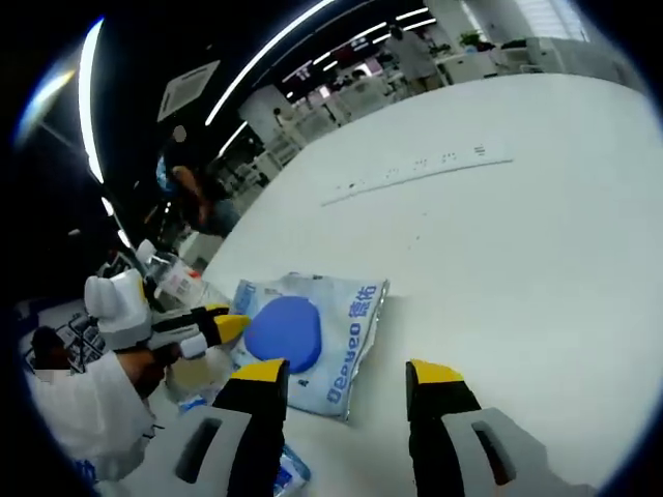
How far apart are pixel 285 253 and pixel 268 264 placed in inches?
1.42

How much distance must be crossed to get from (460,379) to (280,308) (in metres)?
0.178

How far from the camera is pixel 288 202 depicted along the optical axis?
0.477 m

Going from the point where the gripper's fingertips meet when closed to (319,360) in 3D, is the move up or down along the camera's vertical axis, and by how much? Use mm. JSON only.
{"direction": "down", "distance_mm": 23}

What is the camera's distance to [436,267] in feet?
0.518

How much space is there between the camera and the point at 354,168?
1.265ft

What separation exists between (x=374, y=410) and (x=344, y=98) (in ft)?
8.975

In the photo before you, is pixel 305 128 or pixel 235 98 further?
pixel 235 98

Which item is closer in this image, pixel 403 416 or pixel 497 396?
pixel 497 396

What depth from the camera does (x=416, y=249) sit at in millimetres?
182

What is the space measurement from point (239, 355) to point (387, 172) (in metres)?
0.313

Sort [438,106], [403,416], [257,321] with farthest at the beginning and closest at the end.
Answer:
[438,106] > [257,321] > [403,416]

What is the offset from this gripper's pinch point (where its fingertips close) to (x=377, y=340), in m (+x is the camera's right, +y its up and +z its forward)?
(0.014, -0.004, 0.020)

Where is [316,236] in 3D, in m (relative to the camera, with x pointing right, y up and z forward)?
(-0.035, 0.029, 0.296)

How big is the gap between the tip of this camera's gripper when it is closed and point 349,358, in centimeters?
1.3

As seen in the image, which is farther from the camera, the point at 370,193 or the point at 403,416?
the point at 370,193

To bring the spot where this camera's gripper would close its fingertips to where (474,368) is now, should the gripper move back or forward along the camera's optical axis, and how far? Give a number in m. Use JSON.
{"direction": "back", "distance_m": 0.031}

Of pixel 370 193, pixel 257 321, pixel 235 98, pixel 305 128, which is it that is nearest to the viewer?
pixel 257 321

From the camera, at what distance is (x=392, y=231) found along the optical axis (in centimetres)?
21.5

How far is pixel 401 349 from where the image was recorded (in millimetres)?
133

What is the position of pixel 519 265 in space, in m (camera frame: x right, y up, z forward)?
(0.122, -0.006, 0.114)

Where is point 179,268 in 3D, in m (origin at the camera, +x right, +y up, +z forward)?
(-0.234, -0.016, 0.253)

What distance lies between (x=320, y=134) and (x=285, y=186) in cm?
247.7

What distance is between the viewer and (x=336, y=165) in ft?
1.519

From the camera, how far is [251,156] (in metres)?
4.280

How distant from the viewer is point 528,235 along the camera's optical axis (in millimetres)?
120

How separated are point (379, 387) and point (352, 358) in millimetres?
27
